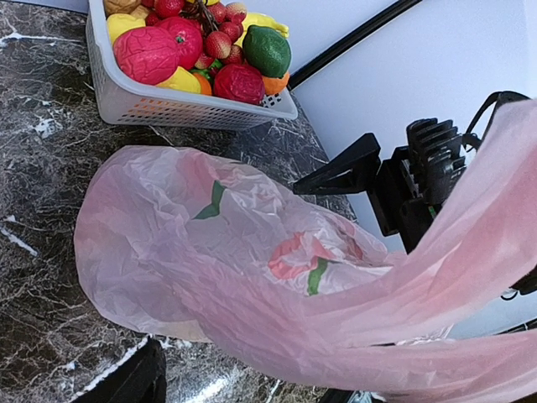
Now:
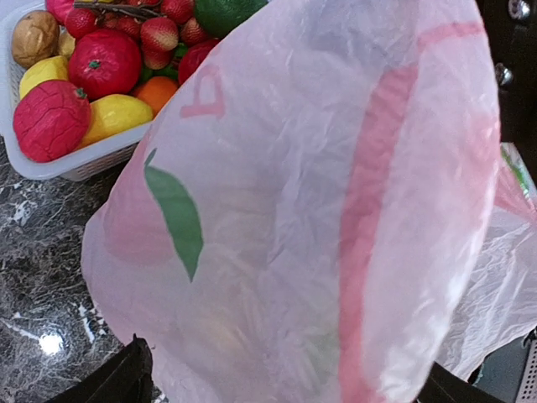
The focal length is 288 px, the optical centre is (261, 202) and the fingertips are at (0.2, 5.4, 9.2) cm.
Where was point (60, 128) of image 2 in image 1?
[166, 63]
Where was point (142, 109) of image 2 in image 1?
[198, 86]
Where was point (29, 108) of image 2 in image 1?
[150, 37]
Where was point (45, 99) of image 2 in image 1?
[165, 38]
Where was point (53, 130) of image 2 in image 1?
[161, 61]
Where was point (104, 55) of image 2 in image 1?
[188, 38]
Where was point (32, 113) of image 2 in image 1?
[152, 41]
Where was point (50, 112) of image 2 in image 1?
[167, 49]
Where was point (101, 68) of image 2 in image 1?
[183, 45]
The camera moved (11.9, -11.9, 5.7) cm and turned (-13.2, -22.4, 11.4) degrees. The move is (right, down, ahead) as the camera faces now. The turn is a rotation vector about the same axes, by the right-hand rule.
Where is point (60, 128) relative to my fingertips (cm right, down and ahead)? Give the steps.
Same point in image 1: (166, 63)
Lens distortion: too large to triangulate
Depth ≈ 16.9 cm
Right of the camera ≈ -14.5 cm
Down from the camera ≈ -5.4 cm
From the fingertips = (right, down, depth) - fingertips = (-14.5, -5.4, 16.9) - (0.2, 5.4, 9.2) = (-14.7, -10.8, 7.7) cm
Between the fingers? no
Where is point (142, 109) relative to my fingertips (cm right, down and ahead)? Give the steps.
Same point in image 1: (198, 86)
Lens distortion: large, but it mostly cancels out here
With the camera's turn undone = (198, 86) rotated by (13.2, 22.4, -11.4) degrees = (280, 9)
Shift in x = 280 - 142 = 138 px
Pixels from centre = 280 - 261 = 19 px
Depth = (focal length × move right - pixels from centre × move ahead) / shift = (288 × 11.9 - 19 × 5.7) / 138 = (3427.2 - 108.3) / 138 = 3318.9 / 138 = 24.1 cm
Right of the camera ≈ -11.0 cm
Down from the camera ≈ -8.6 cm
From the fingertips = (right, down, depth) - fingertips = (-11.0, -8.6, 24.1) - (0.2, 5.4, 9.2) = (-11.2, -14.0, 14.9) cm
Between the fingers? no
